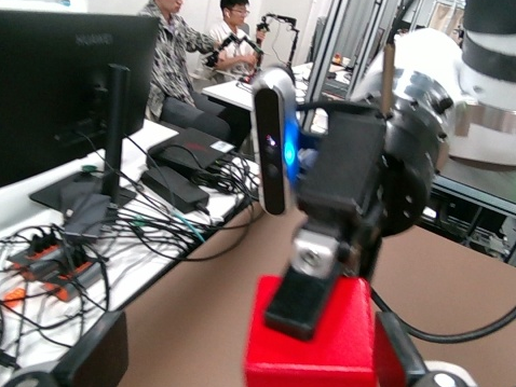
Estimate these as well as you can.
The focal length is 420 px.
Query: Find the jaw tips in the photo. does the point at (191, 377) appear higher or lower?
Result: lower
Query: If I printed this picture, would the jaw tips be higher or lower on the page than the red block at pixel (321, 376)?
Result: higher
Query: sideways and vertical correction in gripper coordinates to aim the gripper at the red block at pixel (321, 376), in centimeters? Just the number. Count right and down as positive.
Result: (3.0, 3.5)
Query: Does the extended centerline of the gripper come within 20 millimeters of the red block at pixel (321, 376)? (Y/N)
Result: N
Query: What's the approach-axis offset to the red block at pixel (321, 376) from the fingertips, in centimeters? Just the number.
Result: 1.9
